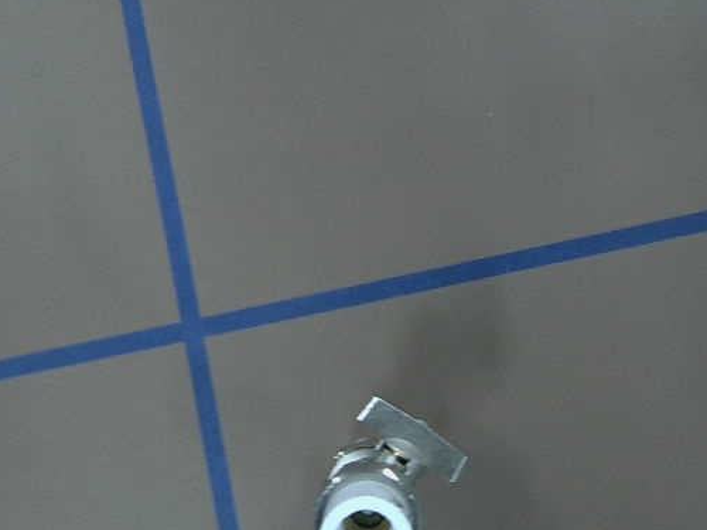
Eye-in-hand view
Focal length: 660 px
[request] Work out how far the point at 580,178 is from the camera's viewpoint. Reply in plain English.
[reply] Looks like 32.9 cm.
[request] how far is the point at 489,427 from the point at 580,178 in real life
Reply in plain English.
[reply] approx 13.3 cm
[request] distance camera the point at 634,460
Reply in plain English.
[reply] Approximately 32.5 cm.
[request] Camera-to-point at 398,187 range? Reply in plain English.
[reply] Approximately 33.1 cm.
